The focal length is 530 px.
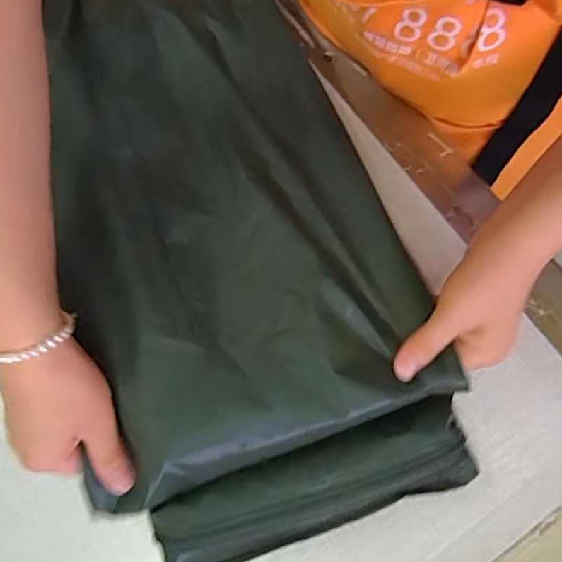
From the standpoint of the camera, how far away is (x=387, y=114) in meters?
0.470

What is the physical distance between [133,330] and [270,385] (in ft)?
0.308

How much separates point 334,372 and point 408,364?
5.0 cm

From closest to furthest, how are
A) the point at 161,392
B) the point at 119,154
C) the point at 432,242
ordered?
the point at 161,392
the point at 119,154
the point at 432,242

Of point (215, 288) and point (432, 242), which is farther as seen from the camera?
point (432, 242)

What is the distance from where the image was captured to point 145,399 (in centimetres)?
33.9

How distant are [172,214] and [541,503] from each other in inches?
12.85

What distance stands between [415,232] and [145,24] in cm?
26.1

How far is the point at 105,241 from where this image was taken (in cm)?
36.1

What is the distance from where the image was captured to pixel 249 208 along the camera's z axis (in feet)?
1.201

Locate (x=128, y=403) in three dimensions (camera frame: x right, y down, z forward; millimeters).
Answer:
(-96, 77, 340)

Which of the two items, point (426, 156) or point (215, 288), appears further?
point (426, 156)

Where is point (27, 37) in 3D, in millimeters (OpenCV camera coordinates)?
(-131, -126, 279)

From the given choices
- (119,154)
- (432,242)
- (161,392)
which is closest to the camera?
(161,392)

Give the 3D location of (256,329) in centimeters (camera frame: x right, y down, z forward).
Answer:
(-1.6, 3.1, 34.7)

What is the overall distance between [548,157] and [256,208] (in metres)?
0.193

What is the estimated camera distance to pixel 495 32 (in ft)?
1.167

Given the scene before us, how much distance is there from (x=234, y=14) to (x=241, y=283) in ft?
0.698

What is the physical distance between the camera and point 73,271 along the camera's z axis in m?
0.358

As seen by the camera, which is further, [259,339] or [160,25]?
[160,25]

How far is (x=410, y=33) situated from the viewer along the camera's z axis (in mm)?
379

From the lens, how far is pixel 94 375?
0.325 m

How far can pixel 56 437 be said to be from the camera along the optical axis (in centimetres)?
32.1
